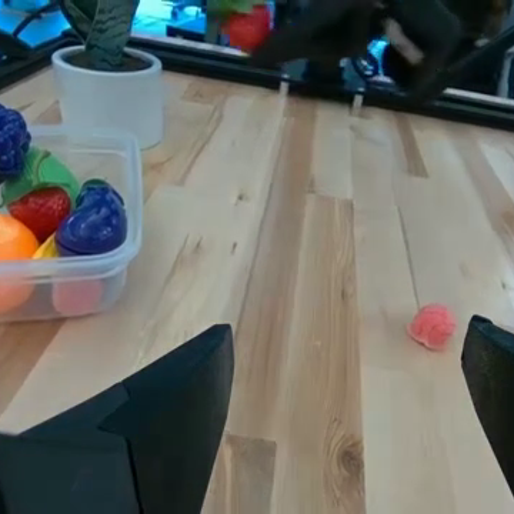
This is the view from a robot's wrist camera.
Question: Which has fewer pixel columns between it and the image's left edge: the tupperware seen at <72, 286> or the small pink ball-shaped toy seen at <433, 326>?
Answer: The tupperware

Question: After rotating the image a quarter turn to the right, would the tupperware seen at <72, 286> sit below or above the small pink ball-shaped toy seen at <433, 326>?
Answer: Above

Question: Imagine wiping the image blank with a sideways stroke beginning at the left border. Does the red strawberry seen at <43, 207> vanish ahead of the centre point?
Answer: Yes

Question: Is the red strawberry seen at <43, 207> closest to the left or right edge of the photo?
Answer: Left

